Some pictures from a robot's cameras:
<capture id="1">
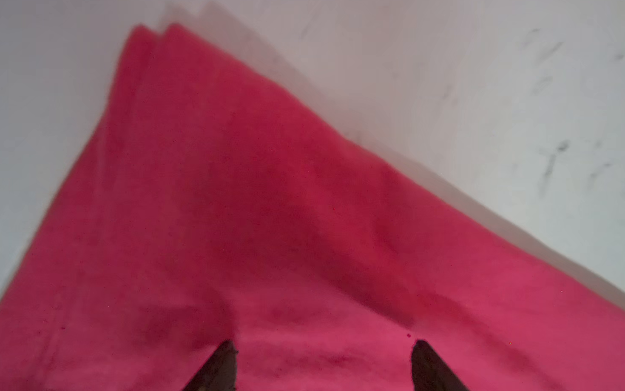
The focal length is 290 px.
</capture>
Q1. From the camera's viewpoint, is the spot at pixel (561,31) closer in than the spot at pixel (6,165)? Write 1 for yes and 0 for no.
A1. 0

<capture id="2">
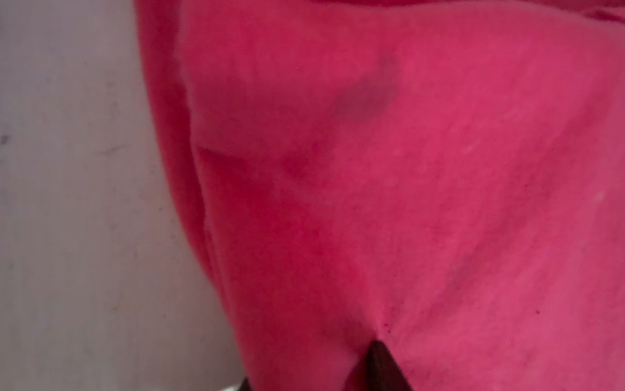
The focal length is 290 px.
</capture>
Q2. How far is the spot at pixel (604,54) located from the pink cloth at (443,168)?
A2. 71 mm.

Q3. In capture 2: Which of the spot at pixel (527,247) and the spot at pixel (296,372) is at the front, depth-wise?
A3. The spot at pixel (296,372).

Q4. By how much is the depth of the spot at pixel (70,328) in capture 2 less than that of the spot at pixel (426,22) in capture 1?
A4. 21 mm.

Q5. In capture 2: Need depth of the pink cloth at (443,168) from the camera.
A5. 87 mm.

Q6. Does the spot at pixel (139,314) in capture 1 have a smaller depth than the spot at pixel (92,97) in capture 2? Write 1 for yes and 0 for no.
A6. 0

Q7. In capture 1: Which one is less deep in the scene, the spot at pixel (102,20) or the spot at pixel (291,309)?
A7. The spot at pixel (102,20).

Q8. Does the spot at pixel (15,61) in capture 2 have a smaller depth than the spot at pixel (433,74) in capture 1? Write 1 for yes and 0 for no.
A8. 1

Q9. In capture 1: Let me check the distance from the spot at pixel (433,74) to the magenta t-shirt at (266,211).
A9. 75 mm.

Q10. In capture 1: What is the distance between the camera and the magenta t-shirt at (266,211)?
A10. 96 mm.

